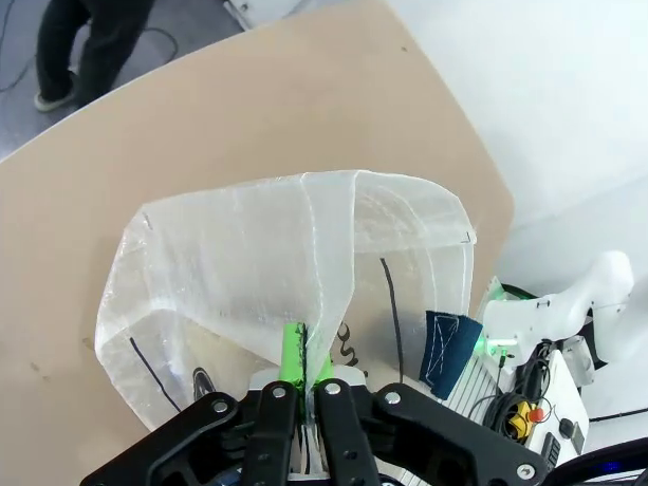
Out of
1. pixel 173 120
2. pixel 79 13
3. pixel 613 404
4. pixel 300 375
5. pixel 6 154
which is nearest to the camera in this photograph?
pixel 300 375

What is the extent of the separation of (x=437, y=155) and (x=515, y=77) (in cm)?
80.2

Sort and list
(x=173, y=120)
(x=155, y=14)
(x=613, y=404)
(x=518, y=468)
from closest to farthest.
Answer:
(x=518, y=468)
(x=173, y=120)
(x=155, y=14)
(x=613, y=404)

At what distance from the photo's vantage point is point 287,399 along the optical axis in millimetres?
102

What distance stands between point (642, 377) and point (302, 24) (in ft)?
6.868

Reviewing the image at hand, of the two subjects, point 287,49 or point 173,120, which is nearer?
point 173,120

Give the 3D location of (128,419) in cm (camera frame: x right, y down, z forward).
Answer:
(-17.9, 16.2, 29.3)

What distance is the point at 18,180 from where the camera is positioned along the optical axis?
0.273 m

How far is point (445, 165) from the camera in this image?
0.673 m

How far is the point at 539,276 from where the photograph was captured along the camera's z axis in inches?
64.36

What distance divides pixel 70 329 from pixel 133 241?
0.101 metres

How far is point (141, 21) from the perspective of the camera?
2.778 ft

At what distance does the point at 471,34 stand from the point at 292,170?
108.9cm

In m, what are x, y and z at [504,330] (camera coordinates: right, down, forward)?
(0.432, 0.208, 0.831)

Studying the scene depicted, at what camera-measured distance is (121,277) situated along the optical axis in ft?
0.986

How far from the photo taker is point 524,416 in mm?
872

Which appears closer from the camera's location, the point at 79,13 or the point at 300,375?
the point at 300,375

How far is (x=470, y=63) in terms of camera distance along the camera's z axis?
121.2 cm

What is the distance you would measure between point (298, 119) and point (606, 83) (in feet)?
3.796

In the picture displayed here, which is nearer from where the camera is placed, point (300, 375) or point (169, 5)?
point (300, 375)

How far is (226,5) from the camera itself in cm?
156.8

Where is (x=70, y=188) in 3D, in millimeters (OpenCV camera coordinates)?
(-240, -52, 305)

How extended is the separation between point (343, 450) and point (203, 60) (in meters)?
0.459
